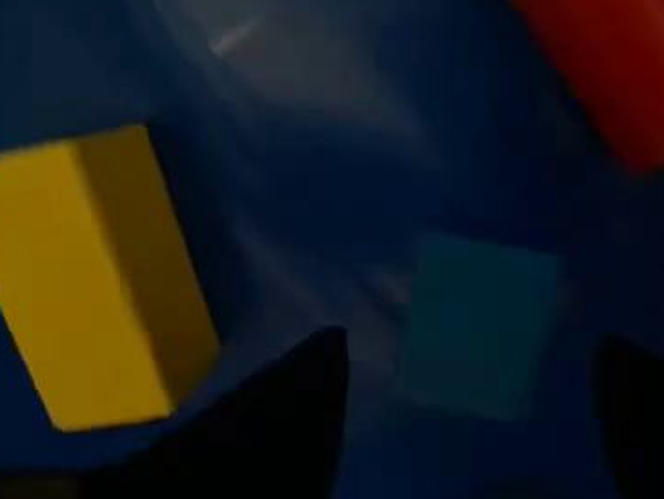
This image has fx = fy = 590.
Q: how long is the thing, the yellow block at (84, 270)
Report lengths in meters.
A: Measured along its longest side, the yellow block at (84, 270) is about 0.061 metres.
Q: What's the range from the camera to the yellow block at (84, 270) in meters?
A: The camera's distance to the yellow block at (84, 270) comes out to 0.121 metres.
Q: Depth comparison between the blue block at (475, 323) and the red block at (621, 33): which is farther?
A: When the blue block at (475, 323) and the red block at (621, 33) are compared by camera distance, the farther is the blue block.
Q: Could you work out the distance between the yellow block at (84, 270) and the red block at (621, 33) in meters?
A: The direct distance between the yellow block at (84, 270) and the red block at (621, 33) works out to 0.116 metres.
